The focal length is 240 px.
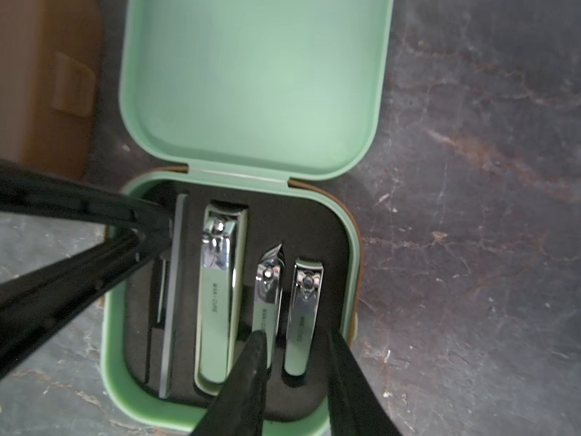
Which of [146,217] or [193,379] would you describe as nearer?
[146,217]

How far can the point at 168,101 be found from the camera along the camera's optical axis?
0.12 metres

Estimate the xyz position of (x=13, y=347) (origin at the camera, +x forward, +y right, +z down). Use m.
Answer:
(0.070, -0.076, 0.033)

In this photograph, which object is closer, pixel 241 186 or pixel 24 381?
pixel 241 186

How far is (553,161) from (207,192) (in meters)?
0.16

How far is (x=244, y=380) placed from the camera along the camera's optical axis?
73 millimetres

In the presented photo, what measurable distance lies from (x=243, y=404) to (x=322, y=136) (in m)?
0.10

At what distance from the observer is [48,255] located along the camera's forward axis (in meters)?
0.13

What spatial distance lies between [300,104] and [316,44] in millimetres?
26

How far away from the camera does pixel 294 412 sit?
0.417 feet

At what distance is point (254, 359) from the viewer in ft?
0.26

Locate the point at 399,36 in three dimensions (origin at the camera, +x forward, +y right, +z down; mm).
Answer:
(109, 50, -78)

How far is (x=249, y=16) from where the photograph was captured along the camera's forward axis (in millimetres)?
111

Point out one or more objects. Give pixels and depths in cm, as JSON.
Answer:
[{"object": "smallest clipper", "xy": [303, 314], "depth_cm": 11.9}, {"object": "open mint green case", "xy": [242, 94], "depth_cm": 11.5}]

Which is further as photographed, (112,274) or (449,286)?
(449,286)

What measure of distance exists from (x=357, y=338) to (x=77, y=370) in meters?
0.15

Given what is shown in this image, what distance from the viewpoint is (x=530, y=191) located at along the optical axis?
4.40 inches

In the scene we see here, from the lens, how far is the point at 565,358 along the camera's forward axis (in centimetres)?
11.8
